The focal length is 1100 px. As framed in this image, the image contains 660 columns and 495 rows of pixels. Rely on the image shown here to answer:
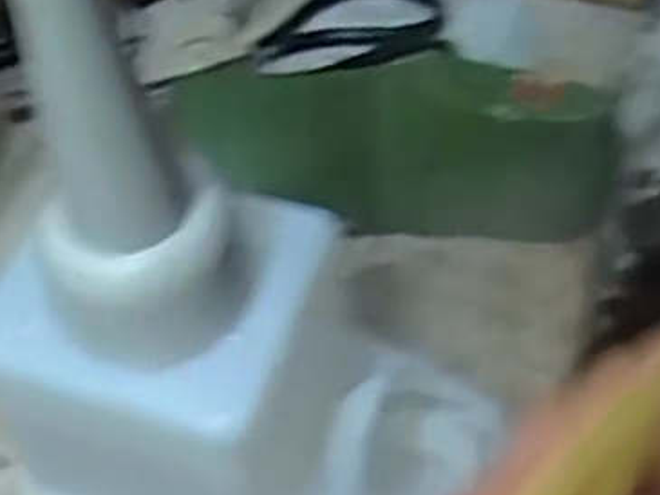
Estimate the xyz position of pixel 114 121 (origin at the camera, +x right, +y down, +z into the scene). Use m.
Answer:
(-0.063, -0.037, 0.318)

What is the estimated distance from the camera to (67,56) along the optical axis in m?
0.301

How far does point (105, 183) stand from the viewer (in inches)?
12.99

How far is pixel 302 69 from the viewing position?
1.924 ft

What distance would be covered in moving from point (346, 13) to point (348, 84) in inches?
4.64

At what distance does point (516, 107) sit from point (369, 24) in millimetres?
150

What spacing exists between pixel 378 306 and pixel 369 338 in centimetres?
5.5

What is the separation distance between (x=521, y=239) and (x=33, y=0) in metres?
0.289

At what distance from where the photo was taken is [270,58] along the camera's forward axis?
23.19 inches

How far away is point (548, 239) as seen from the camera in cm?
51.4

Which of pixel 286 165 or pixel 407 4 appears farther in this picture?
pixel 407 4

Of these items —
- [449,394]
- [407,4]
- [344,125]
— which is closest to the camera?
[449,394]

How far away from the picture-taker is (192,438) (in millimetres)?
372

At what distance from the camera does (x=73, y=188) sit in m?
0.331

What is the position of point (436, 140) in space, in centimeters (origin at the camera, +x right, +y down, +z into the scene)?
(4.6, -4.7, 49.5)

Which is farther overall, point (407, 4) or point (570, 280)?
point (407, 4)

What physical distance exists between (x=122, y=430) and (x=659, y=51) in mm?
370

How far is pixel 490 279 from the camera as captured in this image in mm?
507

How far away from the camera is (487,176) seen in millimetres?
495

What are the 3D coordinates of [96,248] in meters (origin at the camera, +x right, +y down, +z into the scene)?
(-0.073, 0.000, 0.339)

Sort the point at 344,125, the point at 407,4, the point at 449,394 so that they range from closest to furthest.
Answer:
the point at 449,394 → the point at 344,125 → the point at 407,4

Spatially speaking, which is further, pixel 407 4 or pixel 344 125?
pixel 407 4

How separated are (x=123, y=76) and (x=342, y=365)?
15.3cm
